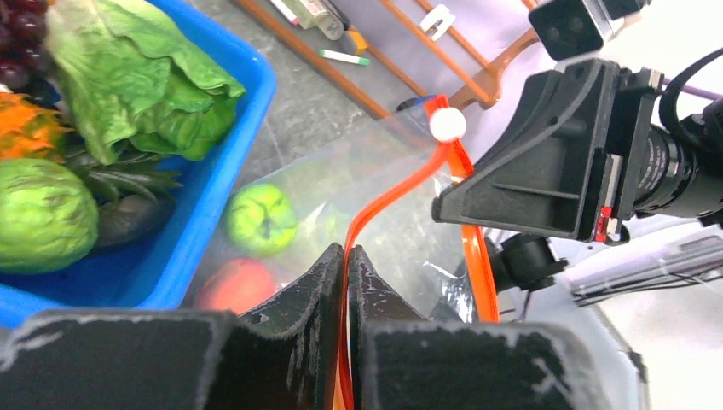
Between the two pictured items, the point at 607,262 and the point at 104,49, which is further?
the point at 607,262

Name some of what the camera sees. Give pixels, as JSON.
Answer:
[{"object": "red-orange zipper", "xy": [387, 199]}]

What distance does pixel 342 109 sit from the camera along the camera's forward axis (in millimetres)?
642

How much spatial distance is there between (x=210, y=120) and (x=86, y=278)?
17.2 centimetres

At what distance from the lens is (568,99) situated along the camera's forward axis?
0.202 metres

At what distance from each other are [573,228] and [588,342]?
29.39 inches

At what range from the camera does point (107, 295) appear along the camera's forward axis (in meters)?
0.311

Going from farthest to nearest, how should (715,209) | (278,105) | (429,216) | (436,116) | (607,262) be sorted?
1. (607,262)
2. (429,216)
3. (278,105)
4. (715,209)
5. (436,116)

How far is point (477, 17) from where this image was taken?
70.6 cm

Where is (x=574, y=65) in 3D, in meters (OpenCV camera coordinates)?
(0.123, -0.082, 0.210)

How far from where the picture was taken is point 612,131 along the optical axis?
20.9 centimetres

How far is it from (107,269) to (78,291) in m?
0.027

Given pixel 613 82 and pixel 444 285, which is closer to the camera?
pixel 613 82

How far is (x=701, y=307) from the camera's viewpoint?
88.8cm

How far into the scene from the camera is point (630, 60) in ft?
2.076

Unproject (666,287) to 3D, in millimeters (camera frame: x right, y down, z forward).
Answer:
(607, 158, 722)

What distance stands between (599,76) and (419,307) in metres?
0.403

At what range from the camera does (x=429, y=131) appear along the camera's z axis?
0.649 ft
